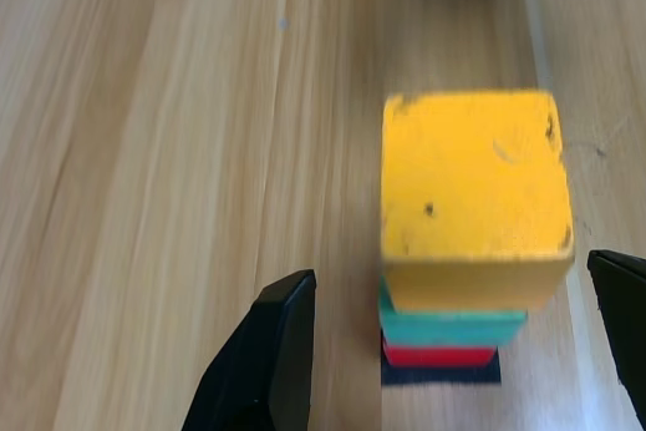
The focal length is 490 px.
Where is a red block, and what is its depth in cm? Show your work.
Pixel: (400, 355)
Edge pixels: (385, 352), (492, 359)
Apparent size = √((492 - 385)² + (359 - 352)²) = 107 px
Real size ≈ 4.1 cm
Depth = focal length × real size / apparent size = 490 × 4.1 / 107 = 18.8 cm
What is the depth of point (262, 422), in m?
0.078
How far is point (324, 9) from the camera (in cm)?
27.8
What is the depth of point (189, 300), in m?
0.219
